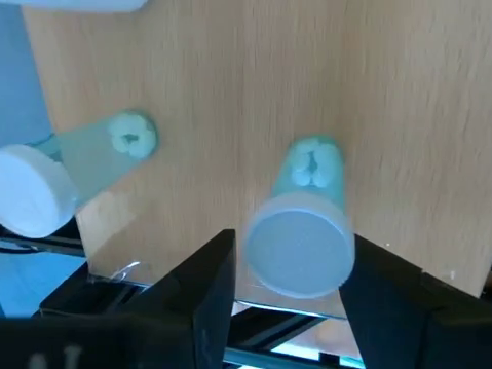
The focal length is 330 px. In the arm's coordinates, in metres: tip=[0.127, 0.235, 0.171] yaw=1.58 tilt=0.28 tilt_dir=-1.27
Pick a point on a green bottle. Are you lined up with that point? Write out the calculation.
Green bottle: at (302, 217)
Where the gripper would land: (291, 237)
Error right in the image ≈ 0.006 m
Error up in the image ≈ 0.023 m
Image right, in the arm's axes = (cos(yaw), sin(yaw)) = (cos(1.58), sin(1.58)) = (-0.009, 1.000)
Image up, in the arm's axes = (-sin(yaw), cos(yaw)) = (-1.000, -0.009)
Move = error right × image right + error up × image up = 0.006 × (-0.009, 1.000) + 0.023 × (-1.000, -0.009) = (-0.023, 0.006) m
Target = tip + move = (0.127, 0.235) + (-0.023, 0.006) = (0.104, 0.241) m
Distance to move = √((-0.023)² + 0.006²) = 0.024 m
Lined up (within 0.02 m)? 0.024 ≥ 0.02, so no
